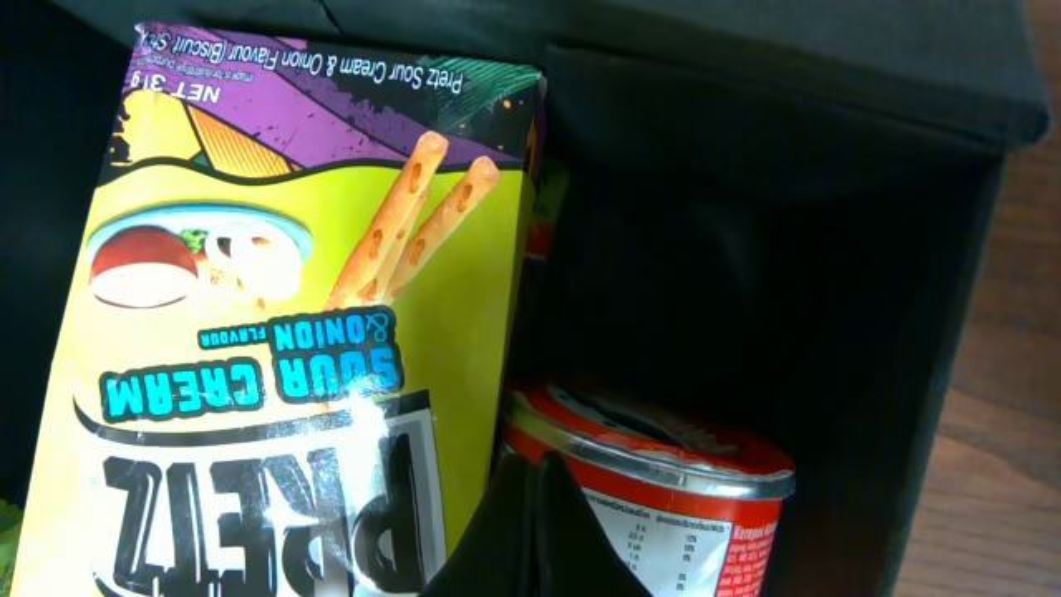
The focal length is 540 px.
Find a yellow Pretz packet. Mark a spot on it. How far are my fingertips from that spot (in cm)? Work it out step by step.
Where the fingertips would meet: pixel (524, 493), depth ≈ 9.5 cm
Yellow Pretz packet: pixel (271, 405), depth ≈ 10.0 cm
Ahead = object depth - fingertip depth = 10.0 - 9.5 = 0.5 cm
Right of the fingertips ≈ -4.7 cm
Down from the fingertips ≈ -1.4 cm
Straight-line distance = √(ahead² + right² + down²) = √(0.5² + (-4.7)² + (-1.4)²) = 4.9 cm
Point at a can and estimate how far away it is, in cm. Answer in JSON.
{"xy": [687, 481], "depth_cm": 9.7}
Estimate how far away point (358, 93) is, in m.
0.105
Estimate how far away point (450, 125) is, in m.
0.104
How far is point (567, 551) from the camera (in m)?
0.062
